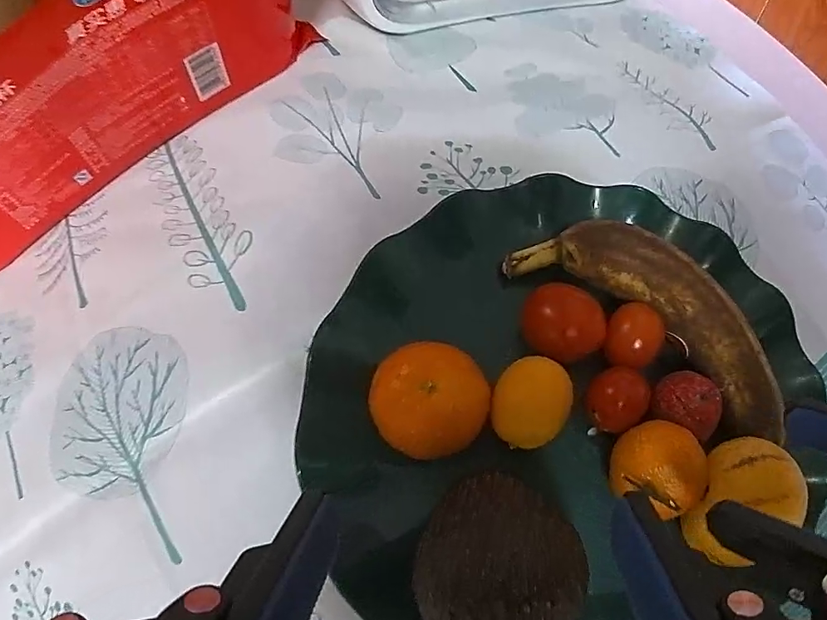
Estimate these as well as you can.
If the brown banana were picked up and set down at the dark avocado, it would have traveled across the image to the left.
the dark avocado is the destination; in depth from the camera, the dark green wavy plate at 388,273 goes closer
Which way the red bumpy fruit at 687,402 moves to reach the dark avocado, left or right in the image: left.
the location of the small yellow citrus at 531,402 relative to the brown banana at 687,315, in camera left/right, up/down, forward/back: 7.2 cm to the left, 3.6 cm down and 1.6 cm back
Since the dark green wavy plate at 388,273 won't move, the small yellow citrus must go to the left in the image to meet it.
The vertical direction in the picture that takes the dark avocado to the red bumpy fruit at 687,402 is up.
